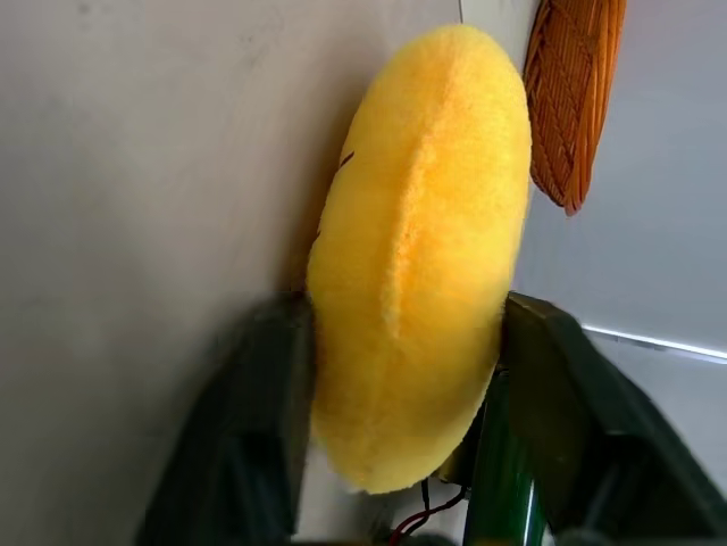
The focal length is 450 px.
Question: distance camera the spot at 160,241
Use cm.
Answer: roughly 6.7 centimetres

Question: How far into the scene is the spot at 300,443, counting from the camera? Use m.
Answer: roughly 0.073 metres

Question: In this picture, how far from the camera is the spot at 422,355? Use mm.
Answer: roughly 79 millimetres

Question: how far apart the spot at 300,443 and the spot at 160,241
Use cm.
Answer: roughly 3.9 centimetres

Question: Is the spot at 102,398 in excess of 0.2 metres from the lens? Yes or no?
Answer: no

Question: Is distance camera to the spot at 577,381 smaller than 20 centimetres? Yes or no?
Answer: yes

